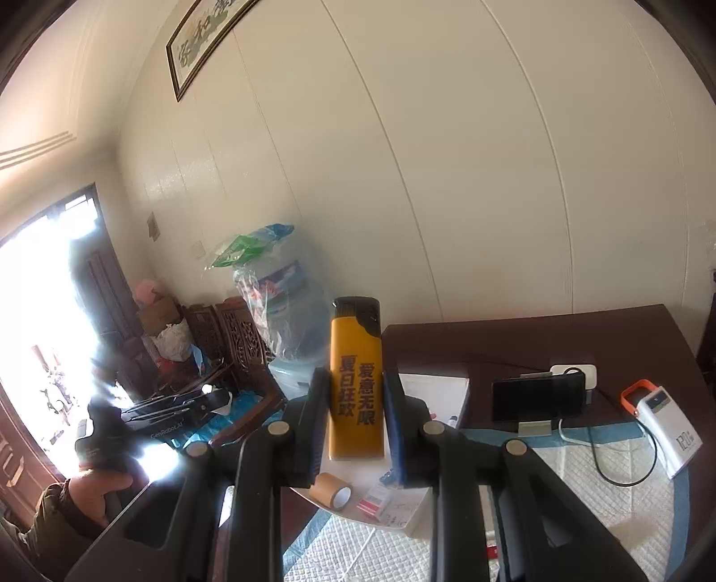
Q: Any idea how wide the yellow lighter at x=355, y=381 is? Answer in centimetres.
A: 2.1 cm.
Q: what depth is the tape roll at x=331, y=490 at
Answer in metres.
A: 0.327 m.
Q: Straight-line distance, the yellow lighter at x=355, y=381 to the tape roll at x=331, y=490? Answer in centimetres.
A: 32.1 cm.
